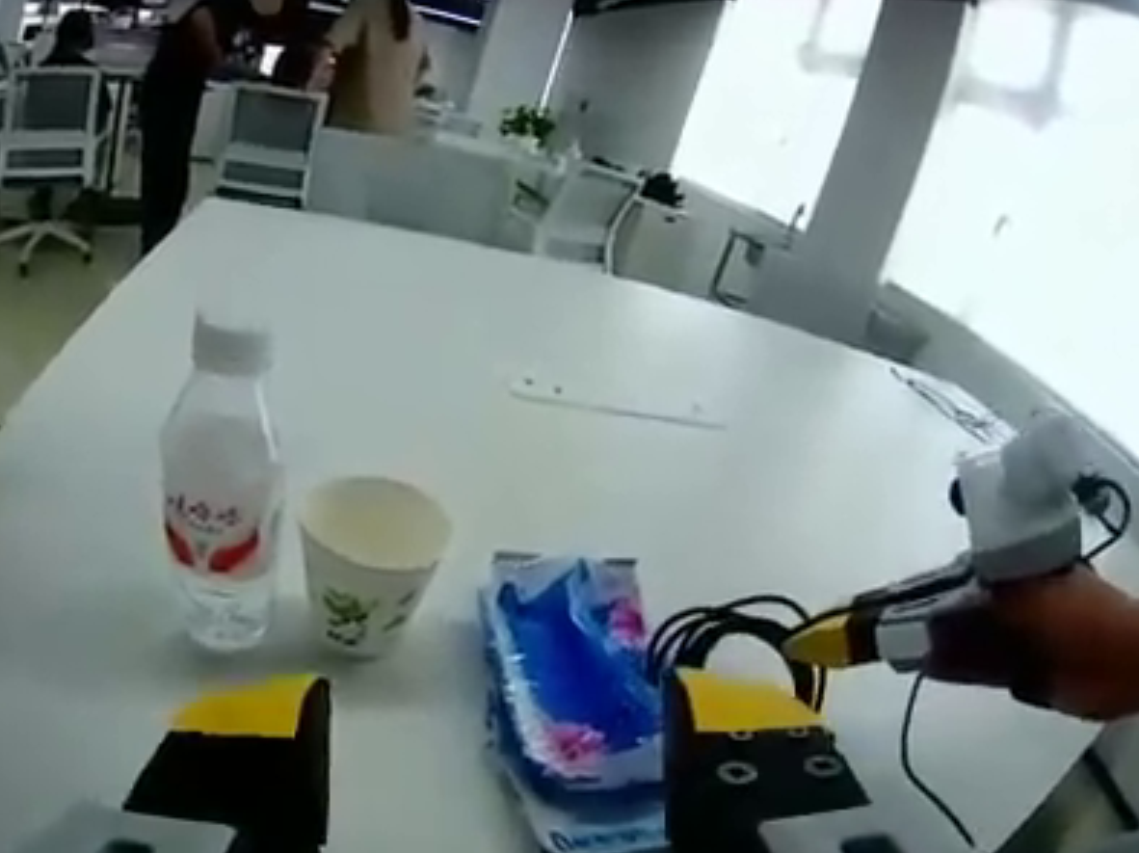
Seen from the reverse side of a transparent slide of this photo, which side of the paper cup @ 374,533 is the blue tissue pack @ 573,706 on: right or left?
left
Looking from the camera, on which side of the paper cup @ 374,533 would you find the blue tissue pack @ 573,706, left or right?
right
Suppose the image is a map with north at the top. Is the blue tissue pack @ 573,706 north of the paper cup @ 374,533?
no
